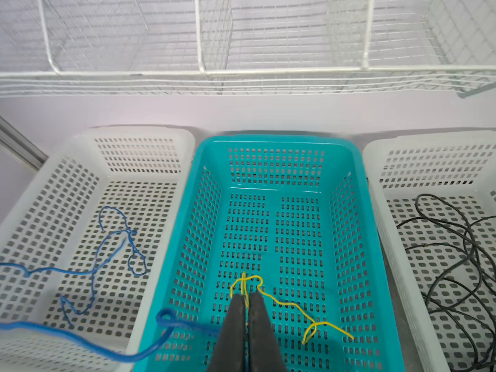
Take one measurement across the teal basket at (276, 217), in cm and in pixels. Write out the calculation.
Physical size ~ 26.1 cm
Edges: (165, 261), (383, 261)
Apparent size = 383 - 165 = 218 px
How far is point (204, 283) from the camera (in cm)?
35.7
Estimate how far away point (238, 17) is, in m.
0.292
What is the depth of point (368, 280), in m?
0.270
